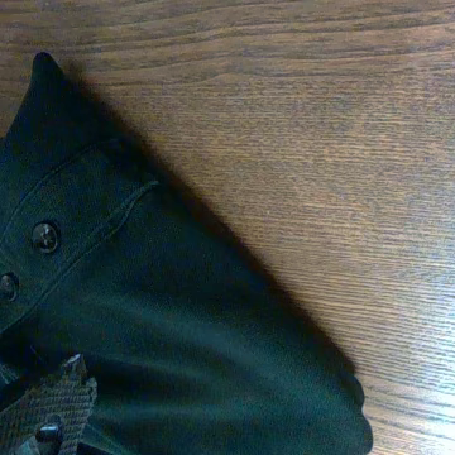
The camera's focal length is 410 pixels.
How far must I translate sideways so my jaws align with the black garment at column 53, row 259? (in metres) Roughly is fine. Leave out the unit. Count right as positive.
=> -0.09
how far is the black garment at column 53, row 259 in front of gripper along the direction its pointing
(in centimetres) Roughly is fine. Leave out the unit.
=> 8
